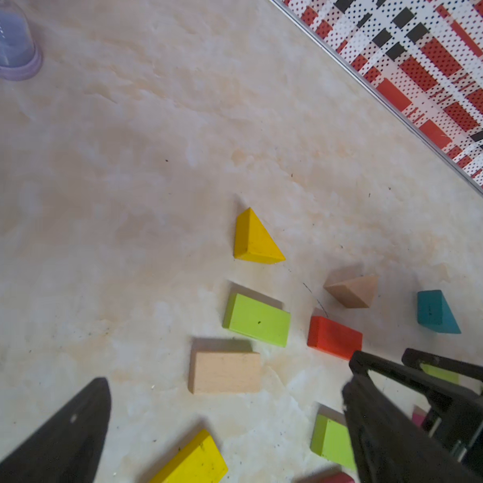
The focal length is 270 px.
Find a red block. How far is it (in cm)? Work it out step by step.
Position in the image: (334, 339)
Opposite edges: (329, 353), (339, 324)
Span in pixels = sqrt((339 - 329)**2 + (353 - 324)**2) = 31 px
Physical span ~ 3.0 cm
Distance = focal length * physical span / span in pixels = 270 * 3.0 / 31 = 26.1 cm
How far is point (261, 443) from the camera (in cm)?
23.5
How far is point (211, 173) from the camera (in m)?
0.274
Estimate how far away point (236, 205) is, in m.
0.278
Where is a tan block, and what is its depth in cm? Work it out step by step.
Position in the image: (221, 371)
Opposite edges: (189, 372), (260, 372)
Span in pixels = 260 - 189 = 71 px
Physical span ~ 6.1 cm
Distance = focal length * physical span / span in pixels = 270 * 6.1 / 71 = 23.2 cm
